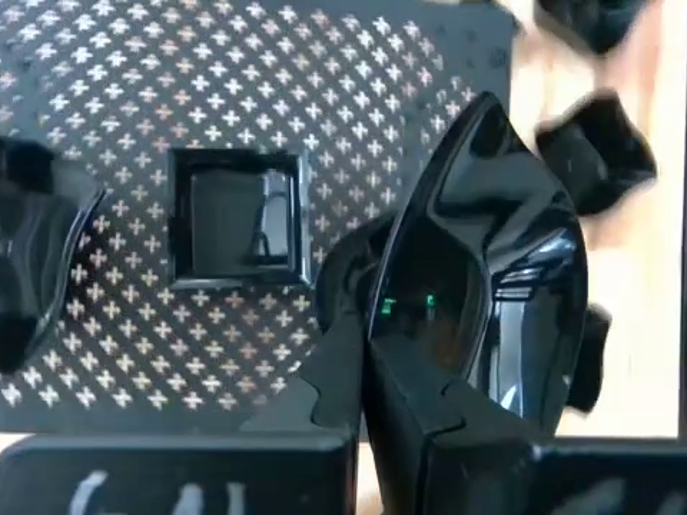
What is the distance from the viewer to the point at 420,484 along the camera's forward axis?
0.065 metres

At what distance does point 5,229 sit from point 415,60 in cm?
21.2

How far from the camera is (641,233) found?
0.429m

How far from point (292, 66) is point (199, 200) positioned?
82 mm

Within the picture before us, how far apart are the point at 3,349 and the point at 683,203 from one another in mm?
527

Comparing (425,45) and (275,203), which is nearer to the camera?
(275,203)

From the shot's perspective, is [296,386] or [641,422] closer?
[296,386]

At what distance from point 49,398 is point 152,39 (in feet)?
0.571

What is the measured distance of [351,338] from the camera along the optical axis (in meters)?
0.092

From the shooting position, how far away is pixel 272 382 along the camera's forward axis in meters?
0.219

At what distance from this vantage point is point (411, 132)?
23.7cm

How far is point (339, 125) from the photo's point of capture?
0.231m

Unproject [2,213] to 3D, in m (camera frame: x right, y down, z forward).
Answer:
(-0.154, -0.020, 0.201)

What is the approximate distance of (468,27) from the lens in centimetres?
24.5

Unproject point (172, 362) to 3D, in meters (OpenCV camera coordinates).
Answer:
(-0.080, 0.049, 0.212)

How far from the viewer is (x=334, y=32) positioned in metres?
0.234

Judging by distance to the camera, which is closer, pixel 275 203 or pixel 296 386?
pixel 296 386
